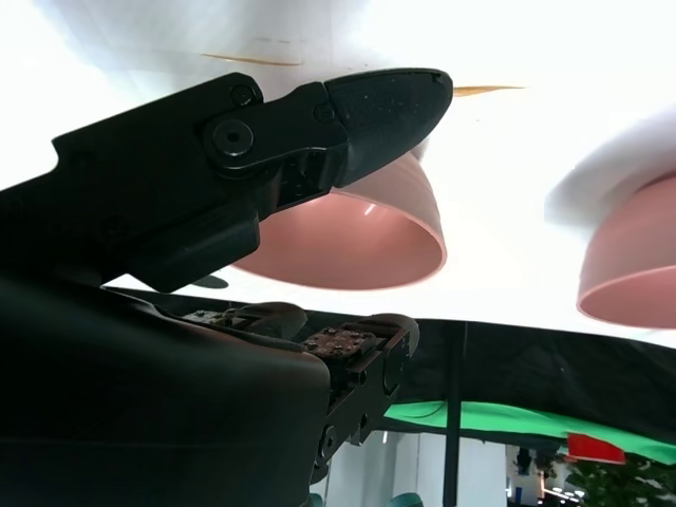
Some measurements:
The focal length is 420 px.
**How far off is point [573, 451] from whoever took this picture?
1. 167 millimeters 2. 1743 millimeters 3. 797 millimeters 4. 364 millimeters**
3

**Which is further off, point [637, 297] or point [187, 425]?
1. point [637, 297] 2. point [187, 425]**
1

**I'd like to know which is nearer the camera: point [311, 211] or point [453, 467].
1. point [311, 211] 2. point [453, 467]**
1

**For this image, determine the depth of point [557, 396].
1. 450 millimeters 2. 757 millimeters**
2

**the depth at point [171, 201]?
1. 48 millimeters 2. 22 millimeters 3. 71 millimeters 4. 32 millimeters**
3

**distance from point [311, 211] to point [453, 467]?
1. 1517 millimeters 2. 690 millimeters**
2

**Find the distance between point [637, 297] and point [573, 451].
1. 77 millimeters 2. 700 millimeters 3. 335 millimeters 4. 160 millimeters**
2

